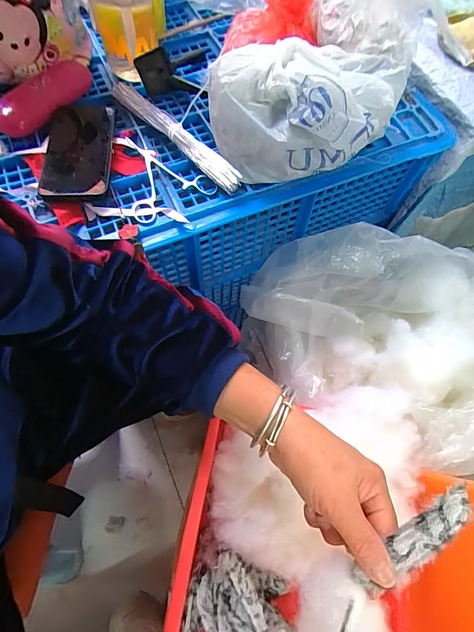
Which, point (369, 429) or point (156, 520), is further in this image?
point (156, 520)

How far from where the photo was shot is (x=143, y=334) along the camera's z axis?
12.59 inches

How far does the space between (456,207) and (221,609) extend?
725 millimetres

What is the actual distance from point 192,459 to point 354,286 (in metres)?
0.537

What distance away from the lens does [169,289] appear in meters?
0.352

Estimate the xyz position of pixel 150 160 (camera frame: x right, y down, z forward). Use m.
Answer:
(-0.114, -0.204, 0.454)

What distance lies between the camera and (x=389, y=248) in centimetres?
47.4

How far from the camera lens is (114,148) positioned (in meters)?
0.455

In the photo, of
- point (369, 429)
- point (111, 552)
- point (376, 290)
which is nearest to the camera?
point (369, 429)

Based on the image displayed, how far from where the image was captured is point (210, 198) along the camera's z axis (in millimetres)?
439

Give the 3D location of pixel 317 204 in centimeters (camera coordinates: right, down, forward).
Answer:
(11.6, -16.1, 50.3)

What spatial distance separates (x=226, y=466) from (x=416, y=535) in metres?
0.213

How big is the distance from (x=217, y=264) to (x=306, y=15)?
1.239 feet

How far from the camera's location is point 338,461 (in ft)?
0.878

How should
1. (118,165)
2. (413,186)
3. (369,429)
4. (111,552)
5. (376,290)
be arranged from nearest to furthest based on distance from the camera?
(369,429)
(118,165)
(376,290)
(413,186)
(111,552)

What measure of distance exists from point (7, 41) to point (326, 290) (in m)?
0.523

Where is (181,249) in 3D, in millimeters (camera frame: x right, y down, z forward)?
(-74, -88, 462)

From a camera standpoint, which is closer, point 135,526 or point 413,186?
point 413,186

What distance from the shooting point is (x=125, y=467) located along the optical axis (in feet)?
2.530

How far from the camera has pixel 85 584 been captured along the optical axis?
69.9cm

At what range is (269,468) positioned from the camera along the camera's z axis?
35.8 centimetres

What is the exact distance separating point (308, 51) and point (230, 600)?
2.103 feet

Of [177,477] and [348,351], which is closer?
[348,351]
